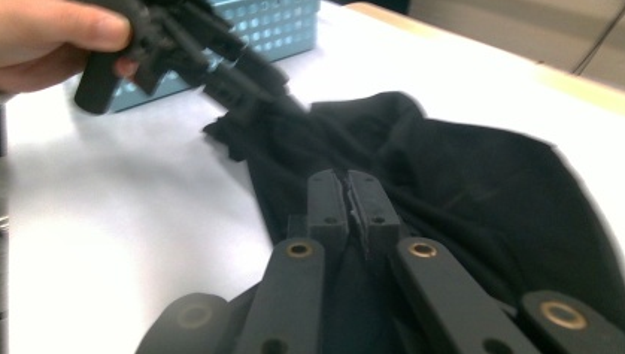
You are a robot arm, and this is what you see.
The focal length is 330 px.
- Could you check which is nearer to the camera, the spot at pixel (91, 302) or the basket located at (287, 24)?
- the spot at pixel (91, 302)
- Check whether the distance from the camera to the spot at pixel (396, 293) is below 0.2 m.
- yes
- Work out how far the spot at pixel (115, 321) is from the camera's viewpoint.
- 189 mm
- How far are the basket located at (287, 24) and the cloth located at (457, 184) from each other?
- 285 mm
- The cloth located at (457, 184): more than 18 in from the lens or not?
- no
